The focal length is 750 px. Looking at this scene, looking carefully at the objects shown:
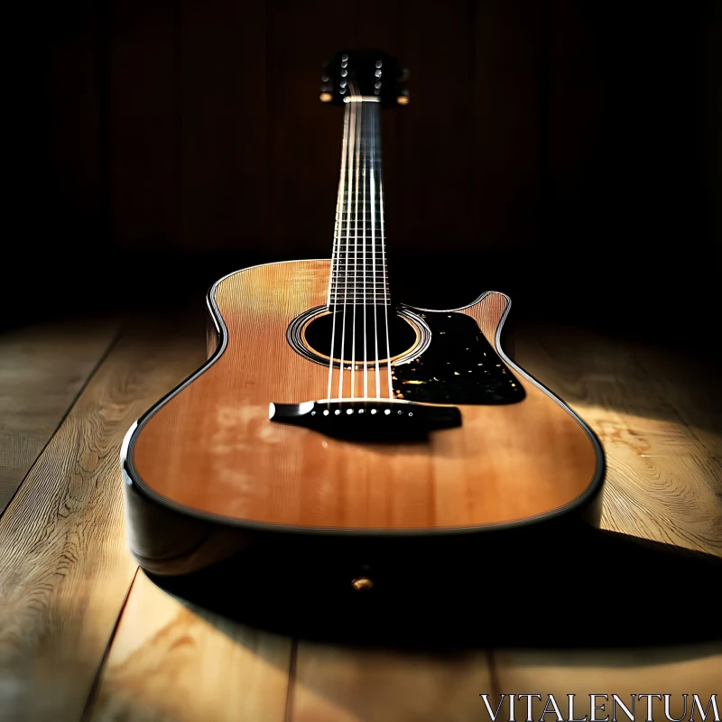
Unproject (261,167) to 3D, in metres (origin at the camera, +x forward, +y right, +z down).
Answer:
(2.00, -0.27, -0.52)

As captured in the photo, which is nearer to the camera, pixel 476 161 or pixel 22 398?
pixel 22 398

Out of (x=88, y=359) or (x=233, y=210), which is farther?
(x=233, y=210)

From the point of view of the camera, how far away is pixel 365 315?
1.02 meters

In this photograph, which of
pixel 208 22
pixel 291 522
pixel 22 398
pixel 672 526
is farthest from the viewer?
pixel 208 22

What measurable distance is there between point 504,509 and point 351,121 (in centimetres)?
104

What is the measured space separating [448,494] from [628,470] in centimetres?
48

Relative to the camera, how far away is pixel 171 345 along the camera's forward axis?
58.5 inches

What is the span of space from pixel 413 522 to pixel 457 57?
5.37 ft

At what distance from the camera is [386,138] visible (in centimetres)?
199

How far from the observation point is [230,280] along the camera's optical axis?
1.12 meters

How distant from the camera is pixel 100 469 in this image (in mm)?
1024

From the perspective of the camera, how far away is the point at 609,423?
1179mm

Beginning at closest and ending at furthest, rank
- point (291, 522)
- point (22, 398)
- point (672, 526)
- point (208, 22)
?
point (291, 522) → point (672, 526) → point (22, 398) → point (208, 22)

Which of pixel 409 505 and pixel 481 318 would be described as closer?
pixel 409 505

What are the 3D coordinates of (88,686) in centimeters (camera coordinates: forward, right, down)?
(65, -24, 28)

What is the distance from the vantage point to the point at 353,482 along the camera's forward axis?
2.18ft

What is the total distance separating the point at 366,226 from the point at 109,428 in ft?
1.76

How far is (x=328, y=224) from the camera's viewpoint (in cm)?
203

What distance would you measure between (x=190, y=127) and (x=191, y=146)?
5 centimetres

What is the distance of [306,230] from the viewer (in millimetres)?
2037

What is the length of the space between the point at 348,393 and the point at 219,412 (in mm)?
142

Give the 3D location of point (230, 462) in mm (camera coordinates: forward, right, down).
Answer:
(698, -122, 95)
